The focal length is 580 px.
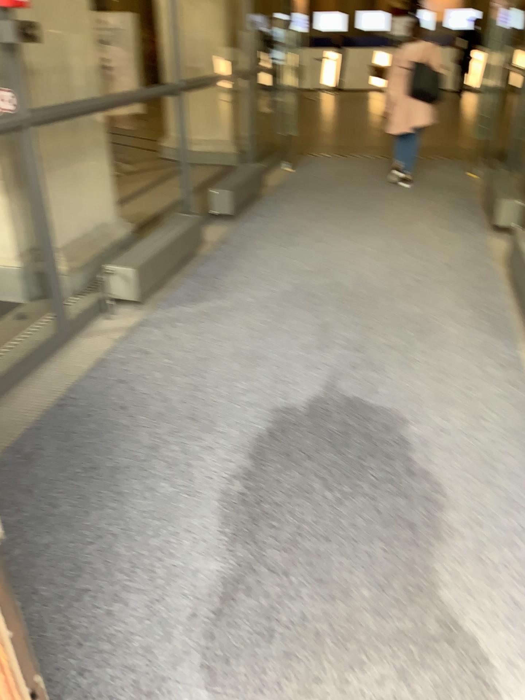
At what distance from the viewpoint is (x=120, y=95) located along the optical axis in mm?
3363

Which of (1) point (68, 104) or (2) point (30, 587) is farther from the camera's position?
(1) point (68, 104)

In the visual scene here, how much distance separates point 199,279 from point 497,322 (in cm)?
195

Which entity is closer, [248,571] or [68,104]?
[248,571]

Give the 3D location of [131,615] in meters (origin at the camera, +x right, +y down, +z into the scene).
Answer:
(-0.38, 0.77, 1.68)

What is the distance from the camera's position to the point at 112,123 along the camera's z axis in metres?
4.32

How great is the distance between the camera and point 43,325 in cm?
338

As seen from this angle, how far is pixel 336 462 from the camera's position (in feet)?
7.48

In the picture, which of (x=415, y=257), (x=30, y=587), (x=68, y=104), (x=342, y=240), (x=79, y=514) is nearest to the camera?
(x=30, y=587)

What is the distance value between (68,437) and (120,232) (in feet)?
7.96

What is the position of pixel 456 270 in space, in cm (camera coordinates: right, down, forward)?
(139, -55, 416)

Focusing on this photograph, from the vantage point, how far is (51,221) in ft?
12.0

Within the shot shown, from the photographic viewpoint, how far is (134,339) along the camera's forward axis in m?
3.22

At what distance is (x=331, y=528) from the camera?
77.8 inches

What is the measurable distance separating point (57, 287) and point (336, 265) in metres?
2.02

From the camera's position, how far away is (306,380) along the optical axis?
9.27ft

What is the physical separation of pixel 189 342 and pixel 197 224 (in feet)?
4.73

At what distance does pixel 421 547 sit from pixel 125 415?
136 cm

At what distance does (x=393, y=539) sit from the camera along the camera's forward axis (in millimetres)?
1926

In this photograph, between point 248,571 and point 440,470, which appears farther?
point 440,470

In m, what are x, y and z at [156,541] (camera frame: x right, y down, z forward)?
(-0.36, 0.64, 1.93)

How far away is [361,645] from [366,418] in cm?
109

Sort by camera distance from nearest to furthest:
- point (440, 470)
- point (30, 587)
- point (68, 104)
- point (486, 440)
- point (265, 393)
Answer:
point (30, 587)
point (440, 470)
point (486, 440)
point (265, 393)
point (68, 104)
